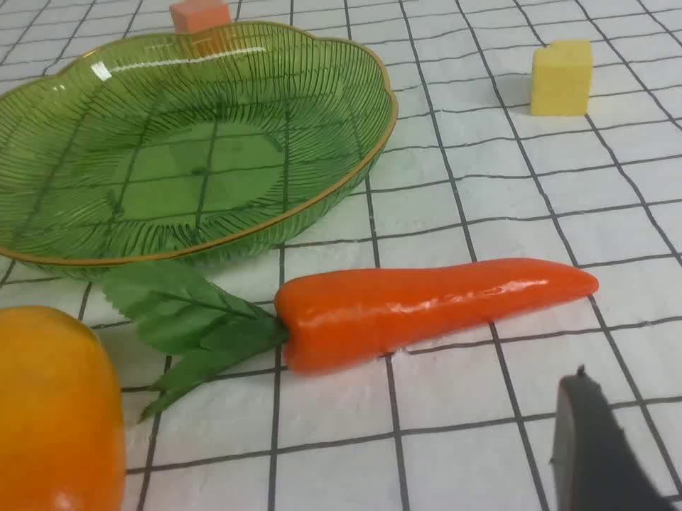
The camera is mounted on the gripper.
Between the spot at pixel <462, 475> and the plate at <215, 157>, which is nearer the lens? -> The spot at pixel <462, 475>.
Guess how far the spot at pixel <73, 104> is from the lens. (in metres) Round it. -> 0.45m.
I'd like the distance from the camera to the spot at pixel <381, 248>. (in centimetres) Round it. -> 34cm.
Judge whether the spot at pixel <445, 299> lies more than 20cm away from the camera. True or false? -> True.
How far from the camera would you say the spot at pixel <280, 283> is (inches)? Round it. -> 13in.
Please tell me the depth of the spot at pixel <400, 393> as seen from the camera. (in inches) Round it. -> 11in.
